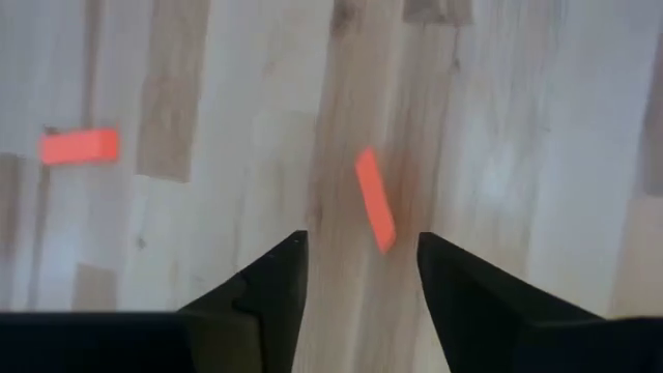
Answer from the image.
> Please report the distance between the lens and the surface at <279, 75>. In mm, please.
219 millimetres
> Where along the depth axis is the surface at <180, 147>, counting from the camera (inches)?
9.3 inches
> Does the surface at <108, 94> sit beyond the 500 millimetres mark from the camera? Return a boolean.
False
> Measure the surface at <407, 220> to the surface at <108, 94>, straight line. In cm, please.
23.4 centimetres
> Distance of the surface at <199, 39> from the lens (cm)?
23.1 centimetres
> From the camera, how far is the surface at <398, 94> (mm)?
202 millimetres
